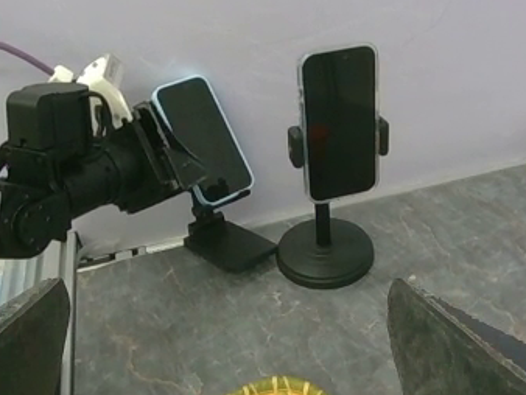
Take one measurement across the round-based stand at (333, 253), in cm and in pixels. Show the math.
Actual size: about 10.9 cm
Endpoints: (277, 253), (374, 253)
Apparent size = 374 - 277 = 97 px
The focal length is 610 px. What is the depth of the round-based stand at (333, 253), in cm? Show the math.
Depth = focal length * actual size / apparent size = 610 * 10.9 / 97 = 68.5 cm
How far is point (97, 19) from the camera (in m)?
0.67
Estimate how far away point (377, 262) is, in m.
0.69
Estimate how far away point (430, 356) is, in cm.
11.8
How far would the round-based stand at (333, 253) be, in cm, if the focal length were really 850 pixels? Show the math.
Depth = focal length * actual size / apparent size = 850 * 10.9 / 97 = 95.5 cm
